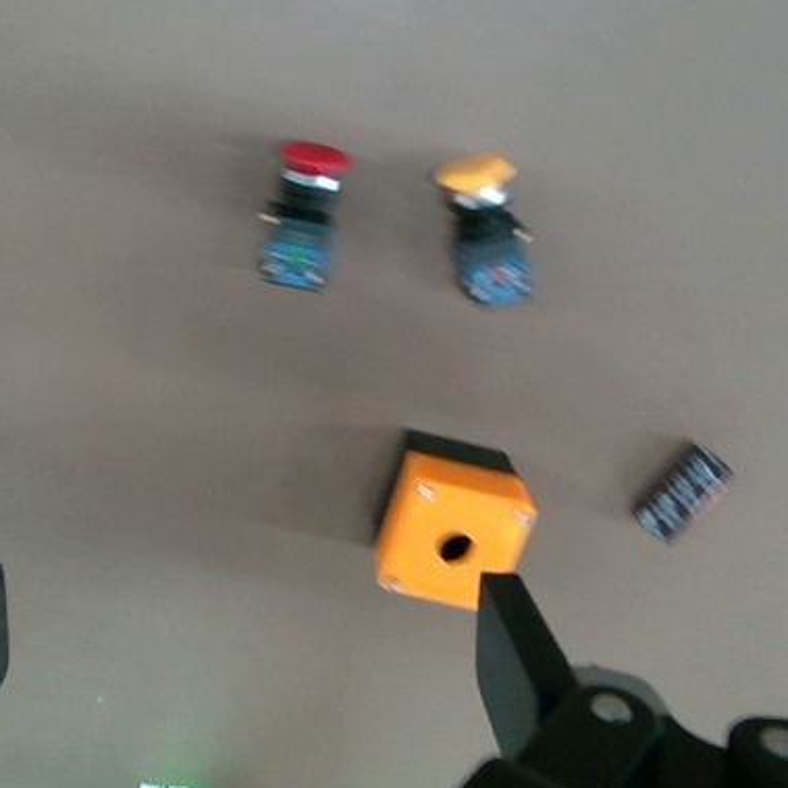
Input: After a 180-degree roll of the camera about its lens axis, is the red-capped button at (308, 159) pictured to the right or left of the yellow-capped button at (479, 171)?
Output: right
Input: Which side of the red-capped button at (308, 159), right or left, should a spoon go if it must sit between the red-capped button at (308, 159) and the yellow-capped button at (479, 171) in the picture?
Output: right
